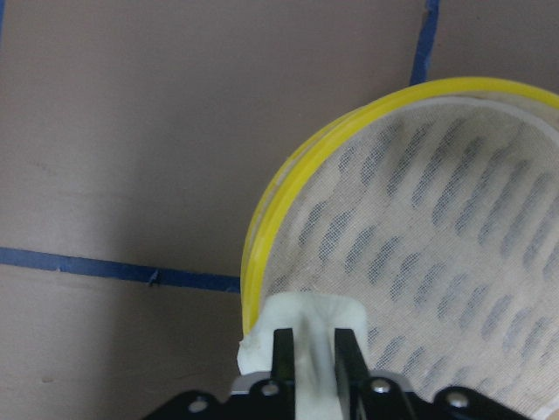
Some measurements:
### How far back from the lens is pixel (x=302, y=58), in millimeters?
about 236 mm

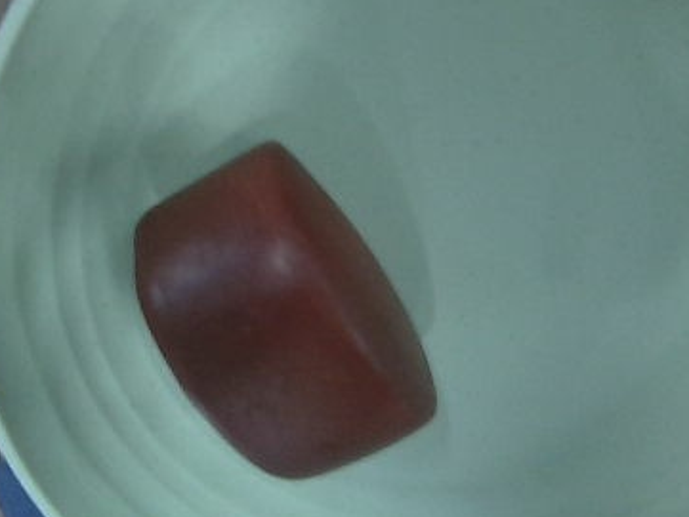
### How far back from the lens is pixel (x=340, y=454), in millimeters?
about 163 mm

